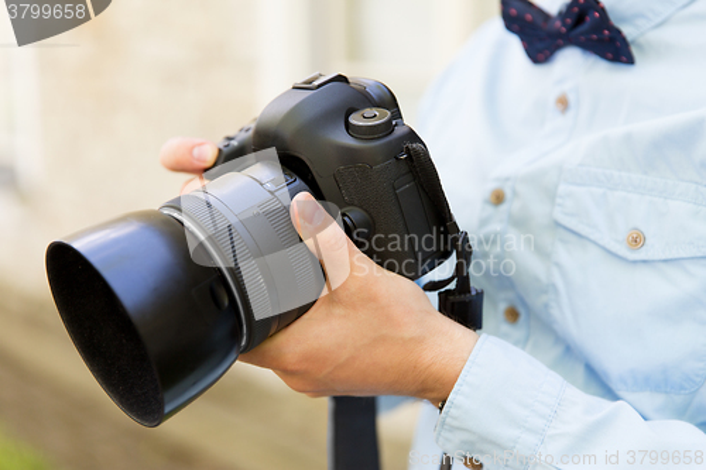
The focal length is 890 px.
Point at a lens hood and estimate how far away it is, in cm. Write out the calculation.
Pixel: (143, 312)
Edges: (92, 227), (196, 394)
Apparent size = √((196 - 92)² + (394 - 227)²) = 197 px
Real size ≈ 8.8 cm
Depth = focal length × real size / apparent size = 890 × 8.8 / 197 = 39.8 cm
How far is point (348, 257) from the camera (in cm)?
41.4
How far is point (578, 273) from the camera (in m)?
0.468
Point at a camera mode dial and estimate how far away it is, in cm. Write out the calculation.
Pixel: (372, 123)
Edges: (349, 126), (393, 120)
Apparent size = √((393 - 349)² + (126 - 120)²) = 44 px
Real size ≈ 2.2 cm
Depth = focal length × real size / apparent size = 890 × 2.2 / 44 = 44.5 cm
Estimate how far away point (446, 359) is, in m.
0.430
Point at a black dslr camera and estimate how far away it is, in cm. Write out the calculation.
Pixel: (250, 244)
Edges: (76, 346), (424, 147)
Apparent size = √((424 - 76)² + (346 - 147)²) = 401 px
Real size ≈ 19.1 cm
Depth = focal length × real size / apparent size = 890 × 19.1 / 401 = 42.4 cm
